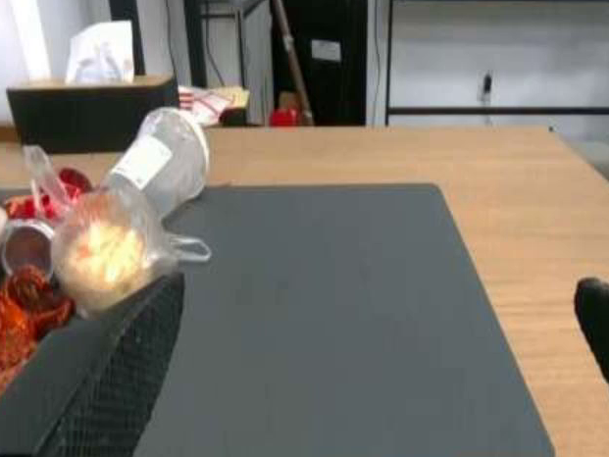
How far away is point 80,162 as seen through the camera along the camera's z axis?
0.724 meters

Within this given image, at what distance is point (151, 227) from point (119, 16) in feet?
1.912

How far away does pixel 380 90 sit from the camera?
275.1 centimetres

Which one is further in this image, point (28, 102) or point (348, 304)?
point (28, 102)

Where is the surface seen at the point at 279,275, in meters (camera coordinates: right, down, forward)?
(-0.022, 0.032, 0.439)

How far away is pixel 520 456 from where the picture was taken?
0.263 meters

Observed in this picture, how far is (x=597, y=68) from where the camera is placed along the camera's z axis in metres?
2.746

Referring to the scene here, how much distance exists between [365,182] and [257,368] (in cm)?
31.8

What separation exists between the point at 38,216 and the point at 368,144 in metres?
0.454

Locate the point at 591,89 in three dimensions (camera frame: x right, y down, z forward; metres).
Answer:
(1.733, -0.628, 2.788)

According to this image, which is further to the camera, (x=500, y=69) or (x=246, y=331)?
(x=500, y=69)

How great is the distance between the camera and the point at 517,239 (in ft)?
1.542

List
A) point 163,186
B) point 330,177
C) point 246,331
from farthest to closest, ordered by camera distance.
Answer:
1. point 330,177
2. point 163,186
3. point 246,331

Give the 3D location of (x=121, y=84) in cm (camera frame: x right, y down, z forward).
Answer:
(-26.4, -15.6, 72.4)

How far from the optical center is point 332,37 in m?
2.656

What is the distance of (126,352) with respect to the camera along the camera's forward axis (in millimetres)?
78

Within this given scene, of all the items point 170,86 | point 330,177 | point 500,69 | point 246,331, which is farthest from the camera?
point 500,69

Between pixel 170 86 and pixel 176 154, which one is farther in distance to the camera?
pixel 170 86

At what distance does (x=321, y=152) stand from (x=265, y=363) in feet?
1.331

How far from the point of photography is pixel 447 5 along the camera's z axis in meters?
2.667

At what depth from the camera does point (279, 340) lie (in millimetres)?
362

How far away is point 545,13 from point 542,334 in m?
2.777

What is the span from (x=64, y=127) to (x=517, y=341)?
0.673 m
